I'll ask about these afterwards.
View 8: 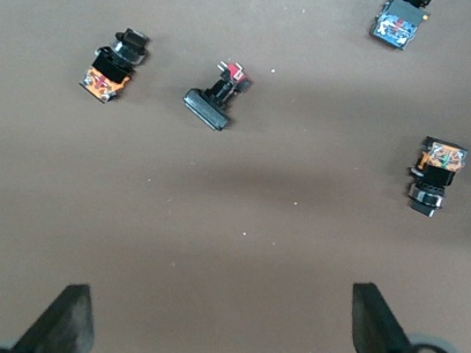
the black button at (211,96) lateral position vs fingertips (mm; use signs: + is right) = -25
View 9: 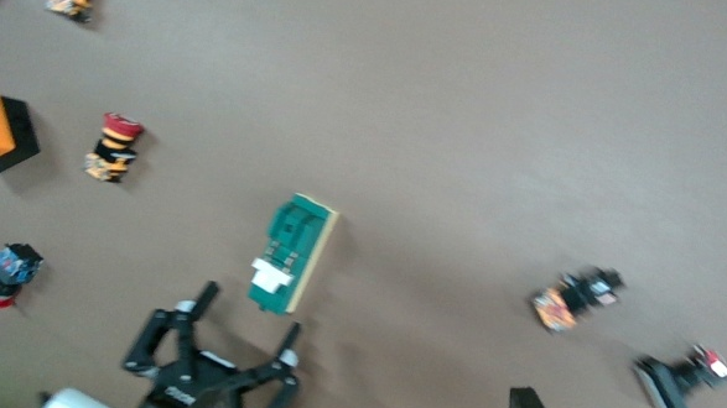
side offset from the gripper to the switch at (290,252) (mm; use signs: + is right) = -94
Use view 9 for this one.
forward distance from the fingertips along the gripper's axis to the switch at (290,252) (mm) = 314
